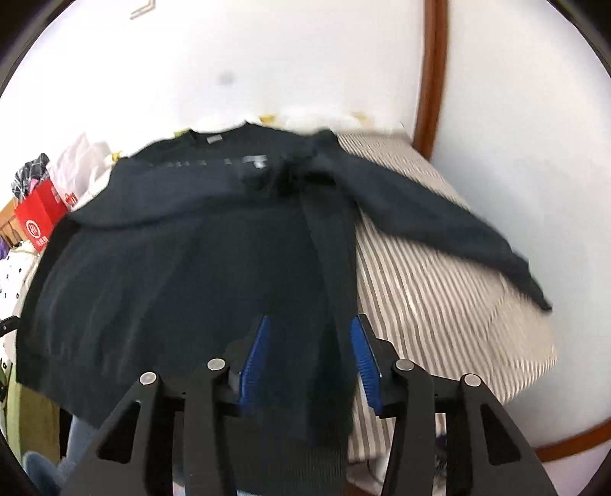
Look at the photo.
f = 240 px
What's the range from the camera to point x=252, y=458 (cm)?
12.1 cm
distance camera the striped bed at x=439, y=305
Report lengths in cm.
21.0 cm
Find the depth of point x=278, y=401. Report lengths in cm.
15.6 cm
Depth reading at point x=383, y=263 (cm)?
24.8 cm
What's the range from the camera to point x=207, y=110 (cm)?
53.2 cm
